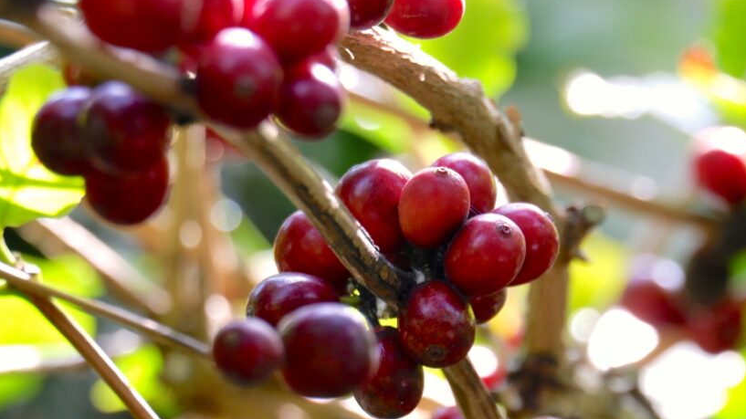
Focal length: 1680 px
[INFO] the dark red coffee cherry at pixel (237, 78) → the green leaf at pixel (17, 161) length: 3 inches
[INFO] the green leaf at pixel (17, 161) z-depth: 11 inches
[INFO] the dark red coffee cherry at pixel (237, 78) camera distance: 9 inches
[INFO] greater camera distance (the surface at (472, 245), the surface at (544, 355)): The surface at (544, 355)
[INFO] the surface at (472, 245) / the surface at (544, 355) distance: 5 inches
